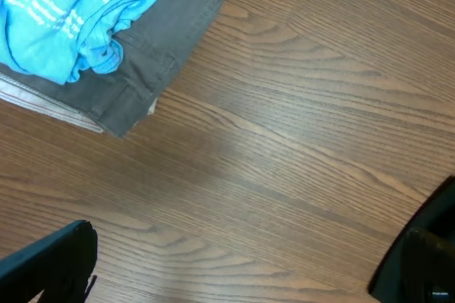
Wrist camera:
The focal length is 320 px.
Q1. what correction lines the end effector up with the light blue garment @ (37, 2)? horizontal and vertical
In centimetres, please. Reply in plain English.
A1. About 18.5 centimetres left and 4.7 centimetres up.

Q2. From fingertips to the grey garment @ (114, 96), what's the distance in centimetres? Reply in plain English.
A2. Something like 25.1 centimetres.

